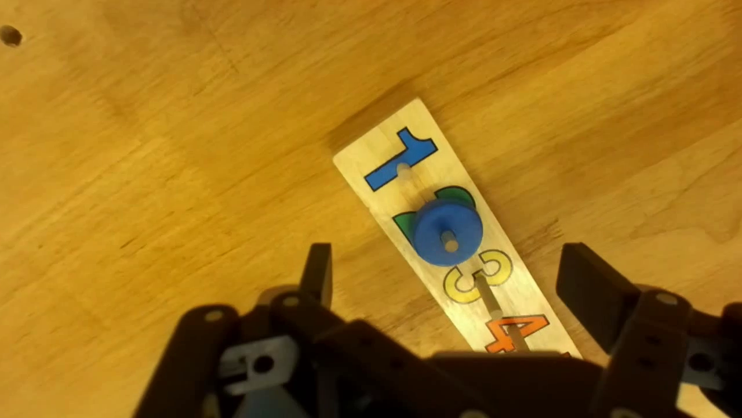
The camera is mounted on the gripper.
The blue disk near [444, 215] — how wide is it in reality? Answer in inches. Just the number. 1.4
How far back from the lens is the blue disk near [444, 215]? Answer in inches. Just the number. 8.6
